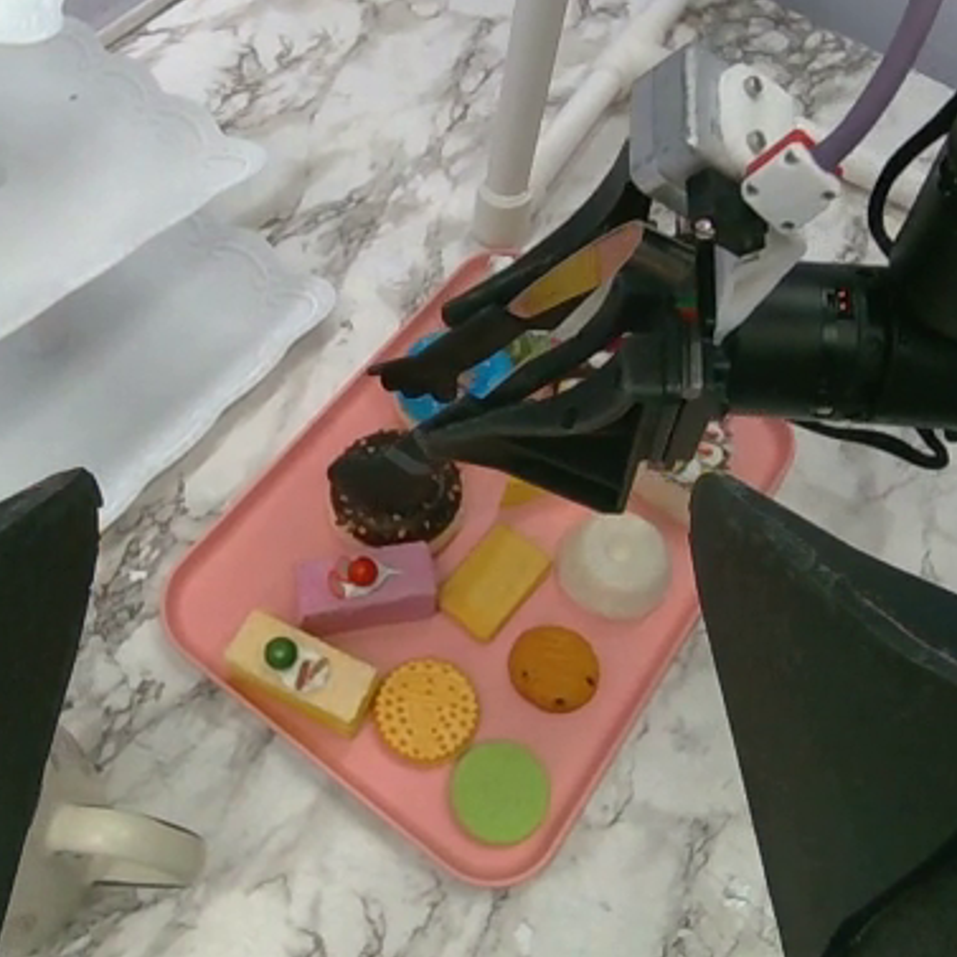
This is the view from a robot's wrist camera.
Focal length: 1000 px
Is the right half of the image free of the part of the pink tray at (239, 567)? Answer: Yes.
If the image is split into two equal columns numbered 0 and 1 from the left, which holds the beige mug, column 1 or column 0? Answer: Column 0.
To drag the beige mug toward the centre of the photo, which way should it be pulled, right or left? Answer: Right.
